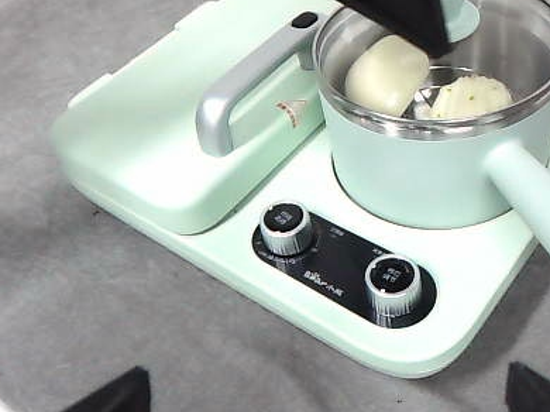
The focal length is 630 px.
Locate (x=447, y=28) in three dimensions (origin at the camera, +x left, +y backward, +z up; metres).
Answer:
(-0.101, -0.372, 0.104)

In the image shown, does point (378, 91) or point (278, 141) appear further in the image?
point (278, 141)

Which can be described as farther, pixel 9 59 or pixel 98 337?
pixel 9 59

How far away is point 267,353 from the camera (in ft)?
1.42

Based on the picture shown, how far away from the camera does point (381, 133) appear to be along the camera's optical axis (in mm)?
366

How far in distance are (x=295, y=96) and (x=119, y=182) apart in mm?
141

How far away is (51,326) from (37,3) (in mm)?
497

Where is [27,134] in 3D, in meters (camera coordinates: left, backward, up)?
(0.240, -0.648, 0.069)

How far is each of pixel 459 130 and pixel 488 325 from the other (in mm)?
145

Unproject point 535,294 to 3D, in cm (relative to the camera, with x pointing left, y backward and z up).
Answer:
(-17.9, -42.4, -6.1)

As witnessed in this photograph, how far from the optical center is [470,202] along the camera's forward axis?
0.39 metres

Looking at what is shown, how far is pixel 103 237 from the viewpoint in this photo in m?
0.54

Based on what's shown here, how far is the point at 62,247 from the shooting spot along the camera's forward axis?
53.7cm

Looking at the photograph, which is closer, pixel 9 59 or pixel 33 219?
pixel 33 219

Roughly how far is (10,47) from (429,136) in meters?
0.58

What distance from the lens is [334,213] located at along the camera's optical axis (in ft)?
1.43

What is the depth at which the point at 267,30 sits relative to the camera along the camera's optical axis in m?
0.54

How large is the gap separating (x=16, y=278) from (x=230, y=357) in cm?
20.0

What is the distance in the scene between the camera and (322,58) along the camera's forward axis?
0.41 meters

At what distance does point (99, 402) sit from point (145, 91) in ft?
1.41

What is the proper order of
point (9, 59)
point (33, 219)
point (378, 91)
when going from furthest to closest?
point (9, 59)
point (33, 219)
point (378, 91)

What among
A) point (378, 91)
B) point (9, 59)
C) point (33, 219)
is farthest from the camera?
point (9, 59)

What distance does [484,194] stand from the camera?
38.2cm
